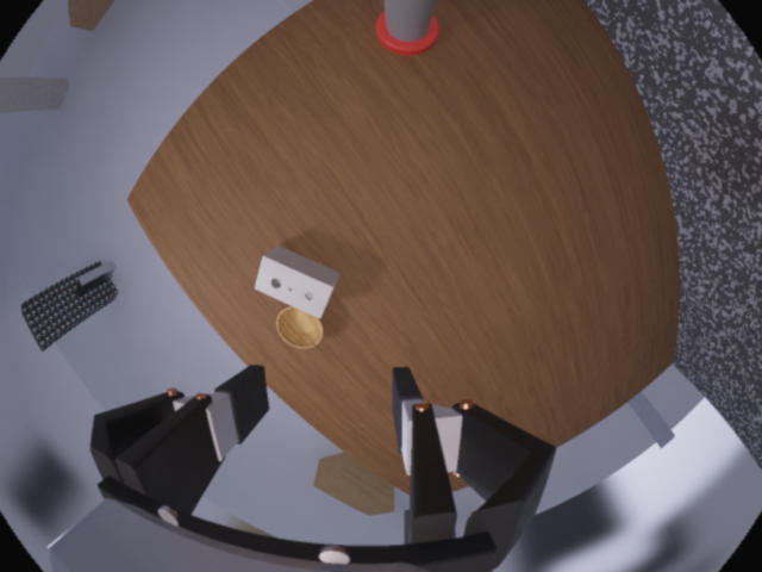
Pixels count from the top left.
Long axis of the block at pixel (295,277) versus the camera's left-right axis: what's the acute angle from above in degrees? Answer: 25
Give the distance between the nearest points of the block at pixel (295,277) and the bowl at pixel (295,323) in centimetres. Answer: 1
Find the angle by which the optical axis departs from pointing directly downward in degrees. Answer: 23
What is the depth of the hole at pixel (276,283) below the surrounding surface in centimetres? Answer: 2
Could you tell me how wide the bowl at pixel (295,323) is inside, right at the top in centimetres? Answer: 8
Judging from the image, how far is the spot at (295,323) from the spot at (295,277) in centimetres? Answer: 12
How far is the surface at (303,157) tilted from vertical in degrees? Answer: 90
